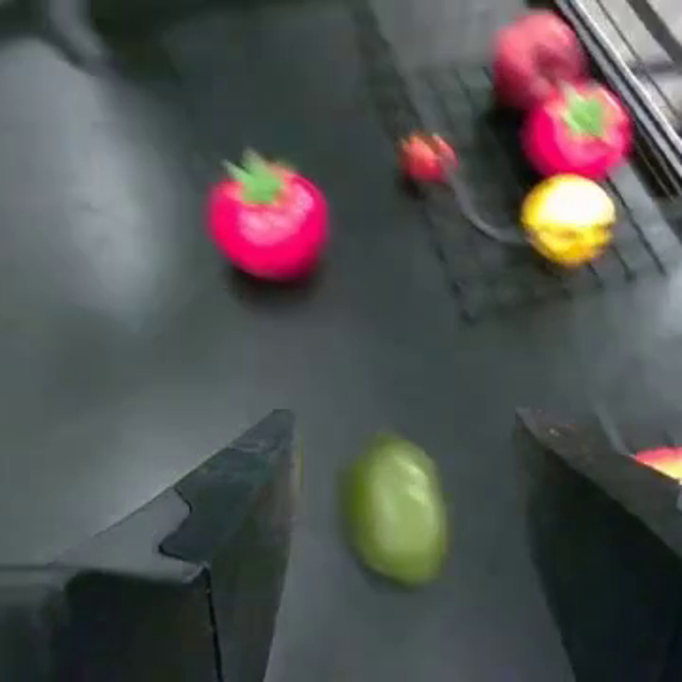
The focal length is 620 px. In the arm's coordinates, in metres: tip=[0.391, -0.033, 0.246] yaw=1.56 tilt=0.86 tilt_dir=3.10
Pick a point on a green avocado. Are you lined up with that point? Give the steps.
Green avocado: pixel (394, 510)
Going straight down, the gripper lands at: (362, 596)
Error right in the picture ≈ 0.015 m
Error up in the picture ≈ 0.035 m
Picture right, in the arm's axes = (cos(yaw), sin(yaw)) = (cos(1.56), sin(1.56)) = (0.011, 1.000)
Picture up, in the arm's axes = (-sin(yaw), cos(yaw)) = (-1.000, 0.011)
Move = error right · picture right + error up · picture up = 0.015 · (0.011, 1.000) + 0.035 · (-1.000, 0.011) = (-0.035, 0.015) m
Target = tip + move = (0.391, -0.033) + (-0.035, 0.015) = (0.356, -0.018) m
Distance to move = √((-0.035)² + 0.015²) = 0.038 m
Lined up (within 0.02 m)? 0.038 ≥ 0.02, so no
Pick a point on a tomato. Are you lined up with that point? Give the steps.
Tomato: pixel (264, 205)
Going straight down, the gripper lands at: (362, 596)
Error right in the picture ≈ -0.061 m
Error up in the picture ≈ 0.204 m
Picture right, in the arm's axes = (cos(yaw), sin(yaw)) = (cos(1.56), sin(1.56)) = (0.011, 1.000)
Picture up, in the arm's axes = (-sin(yaw), cos(yaw)) = (-1.000, 0.011)
Move = error right · picture right + error up · picture up = -0.061 · (0.011, 1.000) + 0.204 · (-1.000, 0.011) = (-0.205, -0.059) m
Target = tip + move = (0.391, -0.033) + (-0.205, -0.059) = (0.186, -0.092) m
Distance to move = √((-0.205)² + (-0.059)²) = 0.213 m
Lined up (within 0.02 m)? 0.213 ≥ 0.02, so no
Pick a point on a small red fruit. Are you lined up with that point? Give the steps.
Small red fruit: pixel (538, 50)
Going straight down, the gripper lands at: (362, 596)
Error right in the picture ≈ 0.124 m
Error up in the picture ≈ 0.358 m
Picture right, in the arm's axes = (cos(yaw), sin(yaw)) = (cos(1.56), sin(1.56)) = (0.011, 1.000)
Picture up, in the arm's axes = (-sin(yaw), cos(yaw)) = (-1.000, 0.011)
Move = error right · picture right + error up · picture up = 0.124 · (0.011, 1.000) + 0.358 · (-1.000, 0.011) = (-0.357, 0.128) m
Target = tip + move = (0.391, -0.033) + (-0.357, 0.128) = (0.034, 0.095) m
Distance to move = √((-0.357)² + 0.128²) = 0.379 m
Lined up (within 0.02 m)? 0.379 ≥ 0.02, so no
